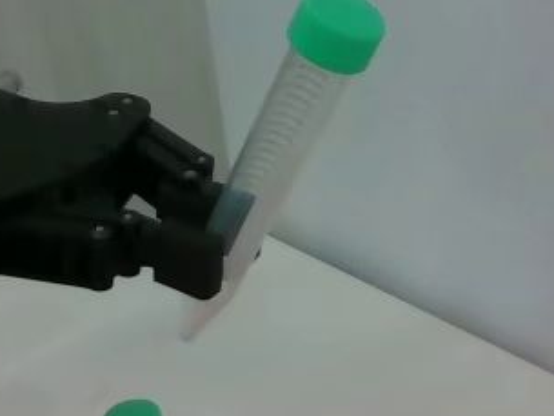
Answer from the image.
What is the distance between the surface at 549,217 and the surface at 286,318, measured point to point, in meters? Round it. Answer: 0.20 meters
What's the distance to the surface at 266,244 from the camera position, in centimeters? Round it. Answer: 84 centimeters
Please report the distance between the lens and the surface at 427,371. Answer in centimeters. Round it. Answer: 64 centimeters
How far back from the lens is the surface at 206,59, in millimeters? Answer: 1243 millimeters
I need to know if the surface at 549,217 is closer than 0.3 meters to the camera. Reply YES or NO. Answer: NO
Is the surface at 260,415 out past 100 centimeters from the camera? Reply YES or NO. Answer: NO
